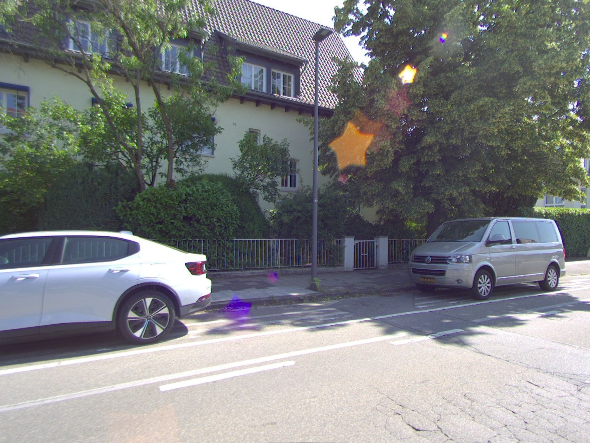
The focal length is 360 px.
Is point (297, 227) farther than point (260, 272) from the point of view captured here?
Yes

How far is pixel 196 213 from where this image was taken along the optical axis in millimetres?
10131

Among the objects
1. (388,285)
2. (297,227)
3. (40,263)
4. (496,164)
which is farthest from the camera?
(496,164)

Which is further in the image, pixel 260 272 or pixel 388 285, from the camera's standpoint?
pixel 260 272

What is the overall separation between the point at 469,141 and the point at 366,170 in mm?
3971

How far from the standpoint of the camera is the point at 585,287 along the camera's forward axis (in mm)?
9699

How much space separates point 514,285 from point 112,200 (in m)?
11.1

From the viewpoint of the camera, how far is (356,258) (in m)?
14.8

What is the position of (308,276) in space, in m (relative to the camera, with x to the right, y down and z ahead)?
(0.34, 1.34, 9.20)

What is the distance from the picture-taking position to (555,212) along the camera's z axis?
19.4 meters

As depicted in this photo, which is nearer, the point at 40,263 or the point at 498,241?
the point at 40,263

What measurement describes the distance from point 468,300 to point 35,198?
1043 cm

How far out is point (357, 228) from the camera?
47.9 feet

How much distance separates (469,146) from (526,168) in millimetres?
3968

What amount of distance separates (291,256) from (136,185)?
5.94 metres

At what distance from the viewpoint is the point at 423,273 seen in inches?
343

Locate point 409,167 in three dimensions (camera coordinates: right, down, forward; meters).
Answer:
(4.15, -1.87, 13.05)

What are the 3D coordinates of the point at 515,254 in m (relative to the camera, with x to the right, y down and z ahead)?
(5.53, 0.80, 8.90)

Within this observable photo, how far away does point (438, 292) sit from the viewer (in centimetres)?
903

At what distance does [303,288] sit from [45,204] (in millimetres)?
6456

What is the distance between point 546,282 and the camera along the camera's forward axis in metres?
9.65

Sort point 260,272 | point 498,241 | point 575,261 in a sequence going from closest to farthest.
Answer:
1. point 498,241
2. point 260,272
3. point 575,261

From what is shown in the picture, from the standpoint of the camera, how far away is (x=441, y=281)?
828 centimetres
